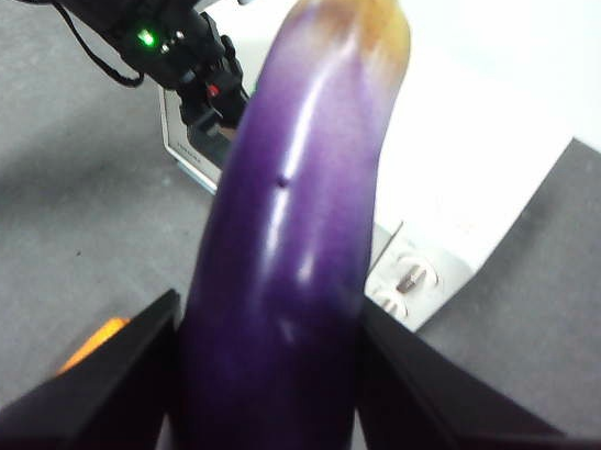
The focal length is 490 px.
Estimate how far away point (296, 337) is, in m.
0.095
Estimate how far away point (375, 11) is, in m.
0.112
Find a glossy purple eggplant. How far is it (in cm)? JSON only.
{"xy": [304, 207], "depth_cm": 9.9}
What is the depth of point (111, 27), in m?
0.347
